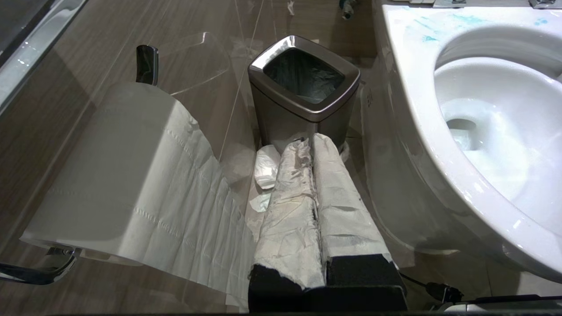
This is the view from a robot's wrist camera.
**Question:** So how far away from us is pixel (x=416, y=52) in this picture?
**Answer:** It's roughly 46.7cm from the lens.

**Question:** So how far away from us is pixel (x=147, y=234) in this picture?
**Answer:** It's roughly 16.8cm from the lens.

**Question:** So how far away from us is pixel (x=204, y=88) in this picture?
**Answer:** It's roughly 45.4cm from the lens.

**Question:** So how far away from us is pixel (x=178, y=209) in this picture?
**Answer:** It's roughly 20.0cm from the lens.

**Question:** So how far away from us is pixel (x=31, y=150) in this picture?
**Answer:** It's roughly 19.4cm from the lens.

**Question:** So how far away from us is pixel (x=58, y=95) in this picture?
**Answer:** It's roughly 20.9cm from the lens.

